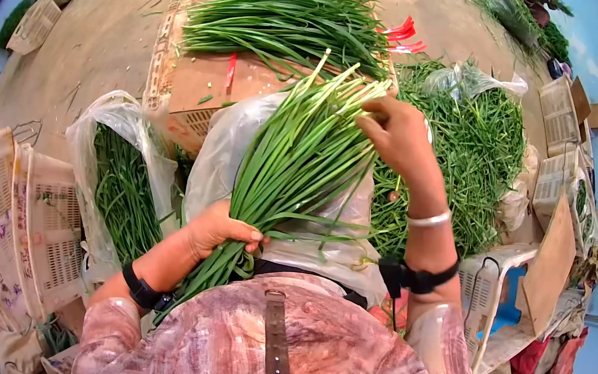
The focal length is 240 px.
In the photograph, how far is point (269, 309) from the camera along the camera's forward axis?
0.217 meters

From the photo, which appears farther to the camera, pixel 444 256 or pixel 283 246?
pixel 283 246

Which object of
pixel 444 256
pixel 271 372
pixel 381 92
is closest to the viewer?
pixel 271 372

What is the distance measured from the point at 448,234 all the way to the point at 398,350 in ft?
0.490

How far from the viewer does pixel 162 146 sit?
57.7 cm

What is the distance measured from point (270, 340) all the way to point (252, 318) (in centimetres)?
3.2

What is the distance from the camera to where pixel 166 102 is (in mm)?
428

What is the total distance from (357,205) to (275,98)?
224mm

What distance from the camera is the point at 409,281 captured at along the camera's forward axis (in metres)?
0.279

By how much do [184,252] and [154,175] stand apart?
0.303 meters

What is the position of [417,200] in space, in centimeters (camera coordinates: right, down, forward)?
(13.5, 1.5, 24.3)

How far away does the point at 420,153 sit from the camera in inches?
8.82

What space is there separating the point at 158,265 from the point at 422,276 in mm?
352

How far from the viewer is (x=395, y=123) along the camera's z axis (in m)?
0.238

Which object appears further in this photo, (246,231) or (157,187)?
(157,187)

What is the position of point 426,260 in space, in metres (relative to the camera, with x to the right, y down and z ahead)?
(0.161, 0.093, 0.256)

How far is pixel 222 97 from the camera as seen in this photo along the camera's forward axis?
1.384 ft

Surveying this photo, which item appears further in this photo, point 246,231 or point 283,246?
point 283,246

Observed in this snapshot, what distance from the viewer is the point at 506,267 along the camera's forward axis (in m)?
0.471

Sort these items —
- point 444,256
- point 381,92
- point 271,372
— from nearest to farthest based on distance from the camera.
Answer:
point 271,372 < point 444,256 < point 381,92

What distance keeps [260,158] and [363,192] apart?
0.181 m

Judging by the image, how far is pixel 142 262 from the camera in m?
0.260

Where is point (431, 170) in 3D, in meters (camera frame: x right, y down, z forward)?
(0.146, -0.019, 0.230)
